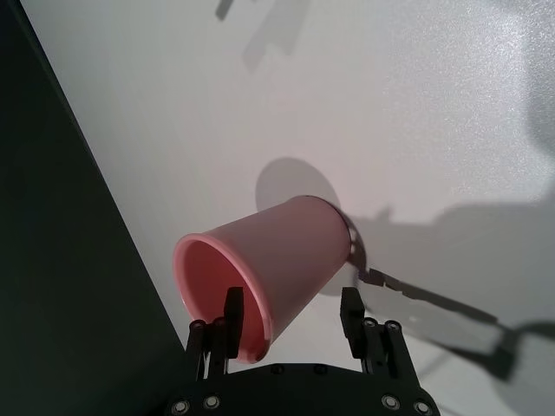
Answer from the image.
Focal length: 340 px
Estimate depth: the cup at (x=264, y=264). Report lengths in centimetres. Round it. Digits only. 14
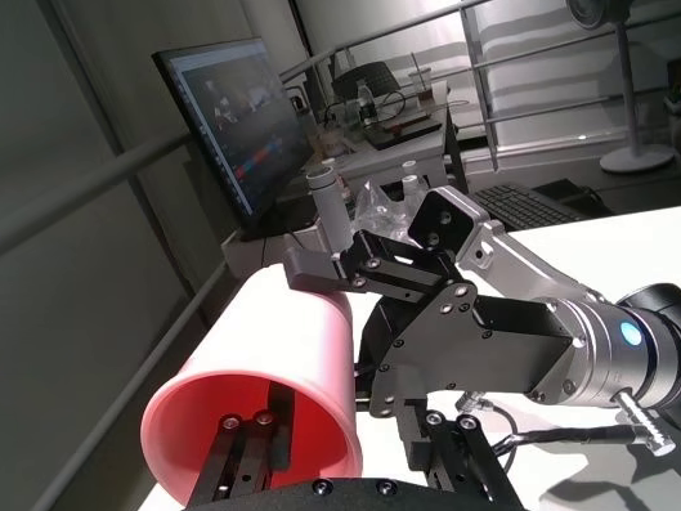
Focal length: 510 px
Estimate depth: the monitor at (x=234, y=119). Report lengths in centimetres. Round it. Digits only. 109
